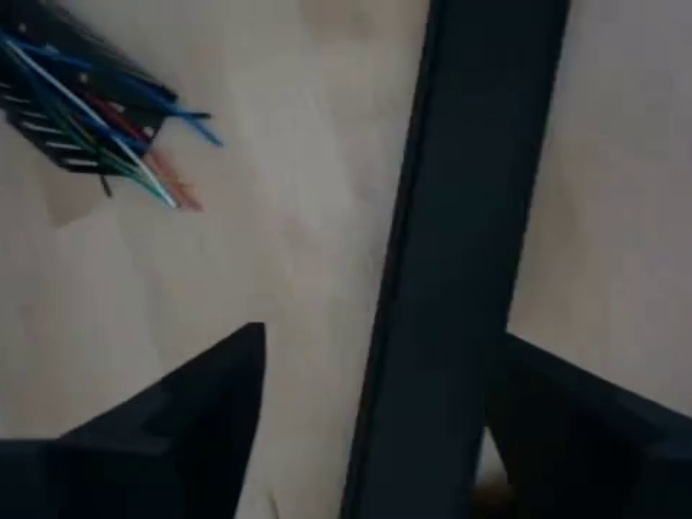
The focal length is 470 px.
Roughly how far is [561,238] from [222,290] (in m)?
0.156

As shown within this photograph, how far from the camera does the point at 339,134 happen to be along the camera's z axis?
0.215 m

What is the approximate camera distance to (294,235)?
0.731 feet

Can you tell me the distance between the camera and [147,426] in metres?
0.060

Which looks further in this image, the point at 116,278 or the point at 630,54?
the point at 116,278

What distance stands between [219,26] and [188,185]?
7.9cm

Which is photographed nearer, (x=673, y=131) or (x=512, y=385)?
(x=512, y=385)

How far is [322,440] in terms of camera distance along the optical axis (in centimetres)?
22.5

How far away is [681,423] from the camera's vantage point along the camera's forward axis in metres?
0.065

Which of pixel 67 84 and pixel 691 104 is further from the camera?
pixel 67 84

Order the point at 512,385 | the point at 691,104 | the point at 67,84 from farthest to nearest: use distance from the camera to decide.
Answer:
1. the point at 67,84
2. the point at 691,104
3. the point at 512,385

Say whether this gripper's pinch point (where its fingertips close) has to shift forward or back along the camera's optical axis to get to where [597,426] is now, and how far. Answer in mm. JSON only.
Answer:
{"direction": "back", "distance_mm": 45}

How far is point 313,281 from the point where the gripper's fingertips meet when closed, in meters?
0.115

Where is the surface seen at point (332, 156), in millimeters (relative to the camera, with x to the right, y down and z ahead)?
(-6, -47, 216)

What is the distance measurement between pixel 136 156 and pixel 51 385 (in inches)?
5.69

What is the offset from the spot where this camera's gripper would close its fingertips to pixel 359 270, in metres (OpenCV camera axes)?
(0.000, -0.014, 0.107)

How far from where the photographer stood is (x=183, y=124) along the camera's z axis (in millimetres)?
234

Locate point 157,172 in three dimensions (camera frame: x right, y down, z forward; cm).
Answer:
(-9.7, -4.5, 23.9)

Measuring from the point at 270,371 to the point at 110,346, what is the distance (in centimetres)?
9.6

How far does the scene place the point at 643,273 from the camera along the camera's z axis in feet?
0.615

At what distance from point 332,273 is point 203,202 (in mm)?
75

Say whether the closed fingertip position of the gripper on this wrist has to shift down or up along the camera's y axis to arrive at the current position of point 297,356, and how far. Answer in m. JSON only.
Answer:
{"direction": "down", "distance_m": 0.028}

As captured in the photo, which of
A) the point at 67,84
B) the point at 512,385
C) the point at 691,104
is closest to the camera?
the point at 512,385

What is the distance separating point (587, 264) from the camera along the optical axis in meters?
0.192

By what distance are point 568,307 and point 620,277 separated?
2.2 centimetres

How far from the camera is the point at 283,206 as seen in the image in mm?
223

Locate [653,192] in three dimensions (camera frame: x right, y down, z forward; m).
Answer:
(0.118, -0.026, 0.185)
